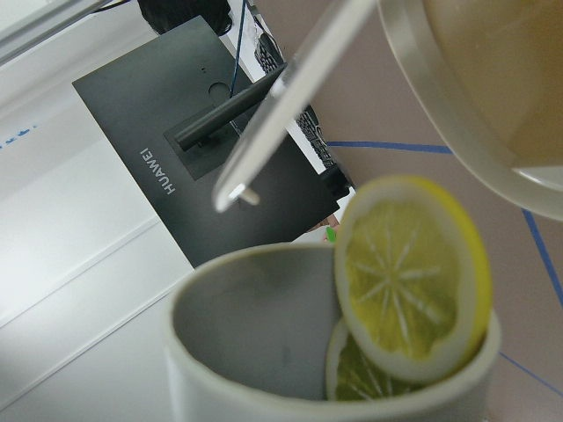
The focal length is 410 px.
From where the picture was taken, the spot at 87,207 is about 245.0 centimeters away.
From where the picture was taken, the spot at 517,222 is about 41.4 centimeters away.
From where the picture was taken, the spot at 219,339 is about 13.4 centimeters away.
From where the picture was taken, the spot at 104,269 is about 252.1 centimeters away.
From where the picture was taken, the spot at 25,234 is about 237.8 centimeters away.
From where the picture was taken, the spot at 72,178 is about 240.7 centimeters away.
